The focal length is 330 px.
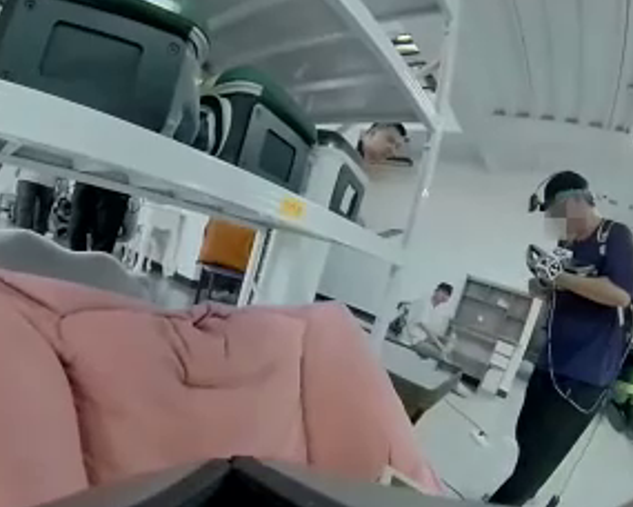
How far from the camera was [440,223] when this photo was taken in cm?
433.4

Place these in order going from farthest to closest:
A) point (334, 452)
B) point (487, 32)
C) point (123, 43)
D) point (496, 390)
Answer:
point (496, 390) > point (487, 32) > point (334, 452) > point (123, 43)

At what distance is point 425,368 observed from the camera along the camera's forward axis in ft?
4.39

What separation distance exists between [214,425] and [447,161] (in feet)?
15.27

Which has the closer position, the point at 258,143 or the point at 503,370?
the point at 258,143

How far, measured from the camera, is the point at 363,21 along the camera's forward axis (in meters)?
0.62

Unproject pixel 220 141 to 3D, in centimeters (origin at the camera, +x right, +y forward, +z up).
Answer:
(-15.9, 55.9, 20.0)

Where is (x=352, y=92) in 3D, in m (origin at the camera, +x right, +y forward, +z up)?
(0.116, 0.960, 0.465)

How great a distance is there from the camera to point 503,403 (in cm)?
340.5

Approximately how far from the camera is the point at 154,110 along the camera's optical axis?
0.39 m

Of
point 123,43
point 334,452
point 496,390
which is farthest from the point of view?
point 496,390

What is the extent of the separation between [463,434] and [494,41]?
2.91 m

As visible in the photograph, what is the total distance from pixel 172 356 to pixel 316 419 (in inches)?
11.02

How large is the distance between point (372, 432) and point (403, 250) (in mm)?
578

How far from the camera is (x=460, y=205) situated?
13.956ft

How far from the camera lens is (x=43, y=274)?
2.328 ft

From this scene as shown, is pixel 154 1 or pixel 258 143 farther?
pixel 258 143

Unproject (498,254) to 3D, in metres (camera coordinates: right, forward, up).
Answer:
(2.175, 3.993, 0.013)

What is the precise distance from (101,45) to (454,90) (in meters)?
3.12

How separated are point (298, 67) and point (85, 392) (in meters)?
0.93

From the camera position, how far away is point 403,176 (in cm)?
459.4

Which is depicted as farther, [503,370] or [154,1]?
[503,370]

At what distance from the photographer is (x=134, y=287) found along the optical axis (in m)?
1.02
